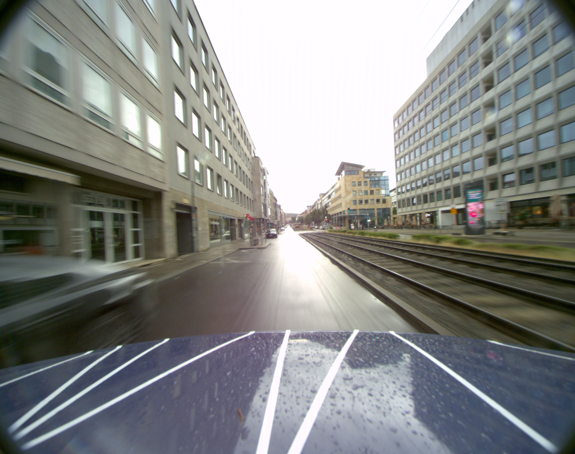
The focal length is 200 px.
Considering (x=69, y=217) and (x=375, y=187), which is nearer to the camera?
(x=69, y=217)

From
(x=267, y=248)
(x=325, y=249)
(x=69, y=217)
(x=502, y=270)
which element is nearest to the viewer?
(x=69, y=217)

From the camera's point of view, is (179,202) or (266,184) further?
(266,184)

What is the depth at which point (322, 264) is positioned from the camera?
887 centimetres

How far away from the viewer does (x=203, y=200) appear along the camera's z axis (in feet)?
48.4

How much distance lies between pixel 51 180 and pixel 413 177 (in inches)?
2036

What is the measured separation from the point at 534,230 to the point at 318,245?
69.8ft

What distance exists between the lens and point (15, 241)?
200 inches

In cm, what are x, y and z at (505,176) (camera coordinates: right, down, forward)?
(2751, -665, 2565)

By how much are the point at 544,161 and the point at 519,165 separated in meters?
2.26

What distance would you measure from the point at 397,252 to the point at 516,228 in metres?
24.2

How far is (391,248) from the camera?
13.4 metres

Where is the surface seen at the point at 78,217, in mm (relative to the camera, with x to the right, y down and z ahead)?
(-7073, -389, 6795)

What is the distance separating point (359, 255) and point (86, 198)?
12.1m

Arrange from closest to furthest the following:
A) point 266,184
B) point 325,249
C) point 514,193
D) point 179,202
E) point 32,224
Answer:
point 32,224 < point 179,202 < point 325,249 < point 514,193 < point 266,184

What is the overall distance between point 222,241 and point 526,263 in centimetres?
1809

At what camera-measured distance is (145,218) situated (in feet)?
31.4

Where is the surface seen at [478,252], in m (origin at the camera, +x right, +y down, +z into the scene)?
(8.47, 1.03, 9.02)

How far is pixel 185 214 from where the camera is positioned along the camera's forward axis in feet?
41.4

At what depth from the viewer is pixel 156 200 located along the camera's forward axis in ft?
32.3

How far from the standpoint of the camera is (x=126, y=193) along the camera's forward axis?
8.15m

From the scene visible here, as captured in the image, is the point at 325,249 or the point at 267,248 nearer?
the point at 325,249

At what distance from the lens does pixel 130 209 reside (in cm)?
950
